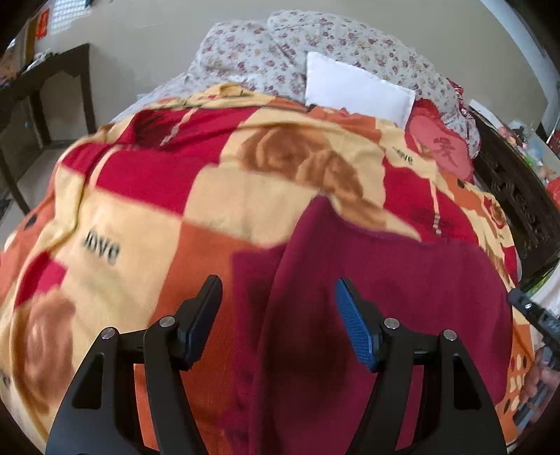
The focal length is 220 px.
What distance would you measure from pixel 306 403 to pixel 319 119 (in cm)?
35.8

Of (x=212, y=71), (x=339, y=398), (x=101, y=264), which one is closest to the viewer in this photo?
(x=339, y=398)

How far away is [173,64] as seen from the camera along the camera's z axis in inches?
30.60

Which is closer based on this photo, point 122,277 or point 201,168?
point 122,277

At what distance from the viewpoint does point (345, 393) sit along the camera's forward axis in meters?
0.117

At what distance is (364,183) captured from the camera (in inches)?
11.82

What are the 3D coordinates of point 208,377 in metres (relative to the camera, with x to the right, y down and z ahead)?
(-0.050, 0.108, 0.126)

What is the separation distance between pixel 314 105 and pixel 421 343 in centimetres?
45.7

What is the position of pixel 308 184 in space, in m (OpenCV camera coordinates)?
(0.039, -0.056, 0.261)

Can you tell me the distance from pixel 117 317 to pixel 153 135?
275 mm

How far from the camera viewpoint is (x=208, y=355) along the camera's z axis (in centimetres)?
13.5

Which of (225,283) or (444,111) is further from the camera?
(444,111)

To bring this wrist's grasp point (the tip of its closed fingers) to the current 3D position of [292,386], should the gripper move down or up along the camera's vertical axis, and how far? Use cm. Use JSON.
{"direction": "down", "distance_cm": 6.9}

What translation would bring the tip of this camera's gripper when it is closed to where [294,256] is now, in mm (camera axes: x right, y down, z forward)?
(12, -16, 17)

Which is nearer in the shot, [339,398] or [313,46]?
[339,398]

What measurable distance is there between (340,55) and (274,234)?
2.417 feet

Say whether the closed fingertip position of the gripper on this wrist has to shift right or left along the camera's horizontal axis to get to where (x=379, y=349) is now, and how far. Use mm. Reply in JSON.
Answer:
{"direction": "right", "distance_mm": 38}

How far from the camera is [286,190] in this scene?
199 mm

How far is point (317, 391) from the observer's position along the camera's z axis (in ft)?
0.379

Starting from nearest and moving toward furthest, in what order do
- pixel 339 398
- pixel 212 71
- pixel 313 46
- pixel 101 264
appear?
pixel 339 398
pixel 101 264
pixel 313 46
pixel 212 71

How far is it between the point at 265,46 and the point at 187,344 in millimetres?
807

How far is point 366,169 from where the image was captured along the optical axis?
0.308 meters

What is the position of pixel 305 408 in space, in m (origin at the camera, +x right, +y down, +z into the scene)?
(0.019, 0.120, 0.107)

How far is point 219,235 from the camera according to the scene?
0.570 feet

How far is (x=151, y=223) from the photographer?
0.168m

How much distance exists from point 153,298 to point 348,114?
18.42 inches

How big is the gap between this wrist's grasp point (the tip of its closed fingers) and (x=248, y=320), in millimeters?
34
